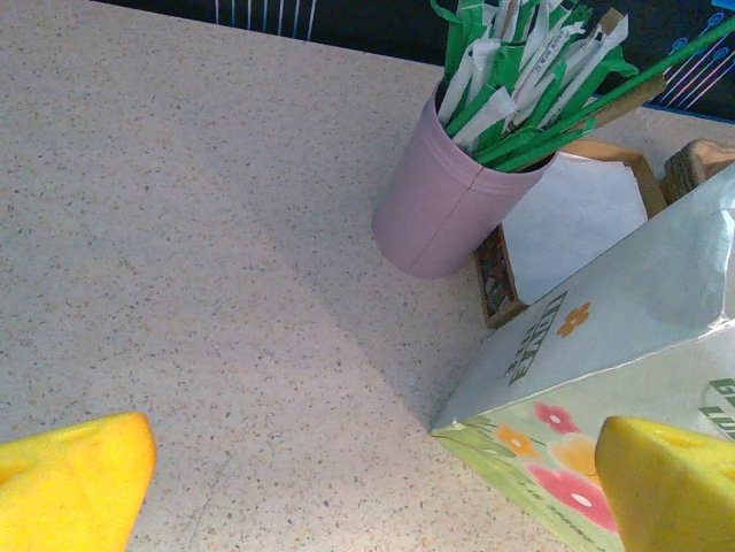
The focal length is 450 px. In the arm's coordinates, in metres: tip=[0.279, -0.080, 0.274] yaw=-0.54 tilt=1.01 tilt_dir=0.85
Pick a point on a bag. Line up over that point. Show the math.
Bag: pixel (609, 335)
Spot straight below the gripper: (271, 500)
Offset right in the image ~ 0.128 m
Offset up in the image ~ 0.062 m
Image right, in the arm's axes = (cos(yaw), sin(yaw)) = (cos(-0.54), sin(-0.54)) = (0.858, -0.514)
Image up, in the arm's axes = (-sin(yaw), cos(yaw)) = (0.514, 0.858)
Move = offset right * image right + offset up * image up = 0.128 * (0.858, -0.514) + 0.062 * (0.514, 0.858) = (0.142, -0.013) m
Target = tip + move = (0.279, -0.080) + (0.142, -0.013) = (0.421, -0.093) m
Distance to move = sqrt(0.142**2 + (-0.013)**2) = 0.143 m
Already lined up (within 0.02 m)? 0.143 >= 0.02, so no
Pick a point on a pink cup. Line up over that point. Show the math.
Pink cup: pixel (440, 201)
Spot straight below the gripper: (271, 500)
Offset right in the image ~ 0.095 m
Offset up in the image ~ 0.201 m
Image right, in the arm's axes = (cos(yaw), sin(yaw)) = (cos(-0.54), sin(-0.54)) = (0.858, -0.514)
Image up, in the arm's axes = (-sin(yaw), cos(yaw)) = (0.514, 0.858)
Move = offset right * image right + offset up * image up = 0.095 * (0.858, -0.514) + 0.201 * (0.514, 0.858) = (0.185, 0.124) m
Target = tip + move = (0.279, -0.080) + (0.185, 0.124) = (0.464, 0.044) m
Distance to move = sqrt(0.185**2 + 0.124**2) = 0.223 m
Already lined up (within 0.02 m)? 0.223 >= 0.02, so no
